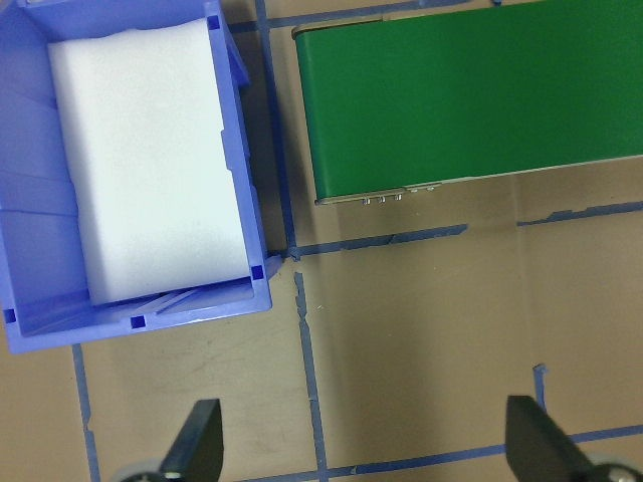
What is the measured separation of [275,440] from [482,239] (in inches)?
12.03

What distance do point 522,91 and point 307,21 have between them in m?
0.227

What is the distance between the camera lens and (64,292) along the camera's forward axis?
0.414m

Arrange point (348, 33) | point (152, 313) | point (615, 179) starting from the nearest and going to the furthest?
point (152, 313)
point (348, 33)
point (615, 179)

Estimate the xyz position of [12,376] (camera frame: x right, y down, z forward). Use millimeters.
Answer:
(-335, 144, 496)

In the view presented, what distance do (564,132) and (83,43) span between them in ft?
1.494

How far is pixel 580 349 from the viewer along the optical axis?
48.9 centimetres

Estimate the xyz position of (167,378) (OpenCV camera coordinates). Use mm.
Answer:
(-168, 145, 495)

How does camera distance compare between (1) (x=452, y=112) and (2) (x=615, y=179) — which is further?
(2) (x=615, y=179)

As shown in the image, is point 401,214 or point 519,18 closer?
point 519,18

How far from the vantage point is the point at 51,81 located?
1.457 feet

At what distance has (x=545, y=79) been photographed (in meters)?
0.413

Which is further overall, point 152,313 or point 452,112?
point 452,112

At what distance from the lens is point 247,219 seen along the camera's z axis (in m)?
0.354

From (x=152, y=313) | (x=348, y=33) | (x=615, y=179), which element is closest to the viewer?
(x=152, y=313)

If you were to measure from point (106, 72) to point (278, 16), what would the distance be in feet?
0.592

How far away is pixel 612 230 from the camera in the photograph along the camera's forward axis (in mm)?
485

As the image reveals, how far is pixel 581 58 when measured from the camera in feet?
1.353

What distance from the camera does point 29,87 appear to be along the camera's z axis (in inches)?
16.22

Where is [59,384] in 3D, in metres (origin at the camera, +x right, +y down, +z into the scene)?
(-0.284, 0.153, 0.496)

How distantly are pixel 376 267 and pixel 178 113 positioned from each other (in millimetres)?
249

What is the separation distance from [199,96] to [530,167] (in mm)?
313

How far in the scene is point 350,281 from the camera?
0.490 meters
